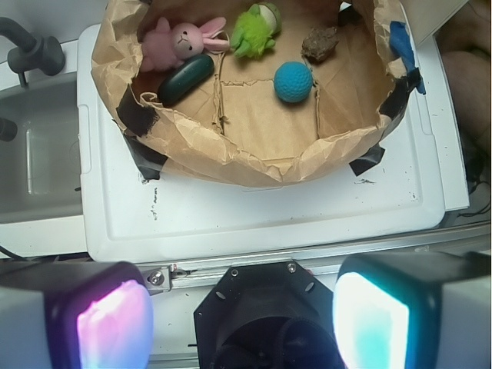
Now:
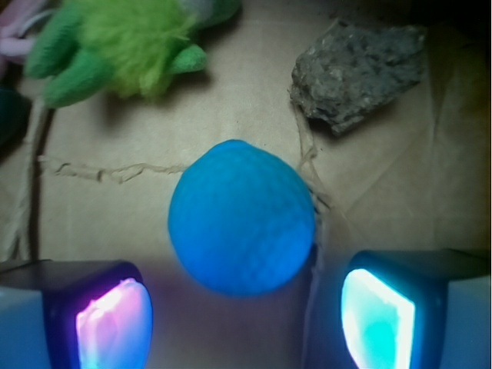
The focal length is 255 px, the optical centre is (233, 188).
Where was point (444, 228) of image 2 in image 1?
[360, 89]
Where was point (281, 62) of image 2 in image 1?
[297, 44]
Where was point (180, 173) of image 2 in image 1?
[269, 80]
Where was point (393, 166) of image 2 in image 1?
[338, 72]
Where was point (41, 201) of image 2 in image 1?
[221, 94]
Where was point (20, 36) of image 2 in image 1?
[211, 38]
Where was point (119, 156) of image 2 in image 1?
[247, 77]
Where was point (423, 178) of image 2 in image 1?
[349, 74]
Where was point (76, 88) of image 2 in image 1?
[244, 51]
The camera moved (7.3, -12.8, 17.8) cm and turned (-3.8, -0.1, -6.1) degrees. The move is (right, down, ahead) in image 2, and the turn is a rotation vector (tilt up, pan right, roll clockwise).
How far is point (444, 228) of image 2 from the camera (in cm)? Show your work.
In image 1: (360, 89)
Lens distortion: too large to triangulate
Estimated depth ~ 8.9 cm
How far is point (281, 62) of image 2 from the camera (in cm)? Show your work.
In image 1: (297, 44)
Lens distortion: small
With the camera's turn undone = (297, 44) rotated by (3.8, 0.1, 6.1) degrees = (317, 29)
Shift in x = 317 - 281 = 36 px
Pixels from centre = 317 - 233 = 84 px
Depth = (focal length * move right - pixels from centre * move ahead) / shift = (255 * 7.3 - 84 * 17.8) / 36 = (1861.5 - 1495.2) / 36 = 366.3 / 36 = 10.2 cm
